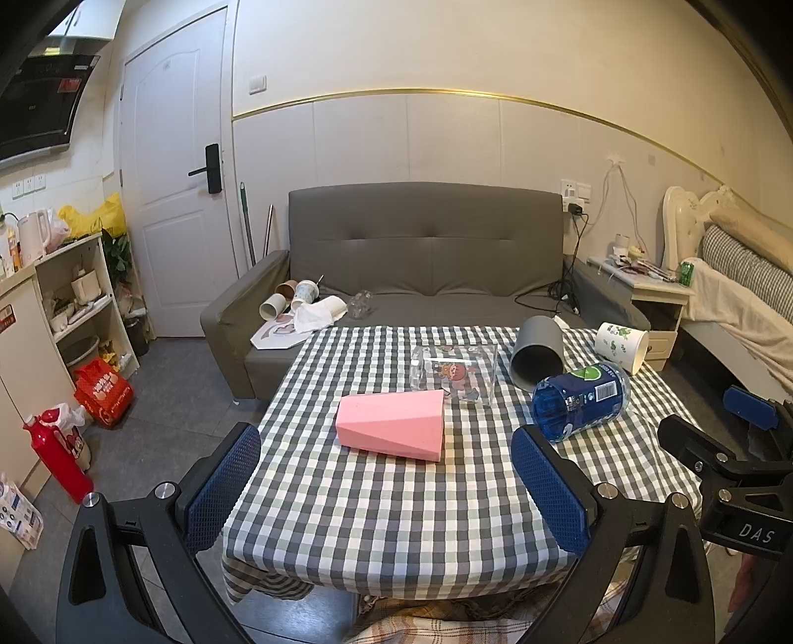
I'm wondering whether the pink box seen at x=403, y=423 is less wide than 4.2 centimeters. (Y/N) N
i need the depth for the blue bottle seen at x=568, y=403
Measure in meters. Somewhere near 0.249 meters.
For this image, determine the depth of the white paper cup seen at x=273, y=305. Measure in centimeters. It's roughly 104.3 centimeters from the lens.
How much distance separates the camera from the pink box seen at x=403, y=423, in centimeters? Somewhere near 25.6 centimeters.
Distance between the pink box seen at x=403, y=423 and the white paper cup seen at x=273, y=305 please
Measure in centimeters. That's roughly 91.0 centimeters.
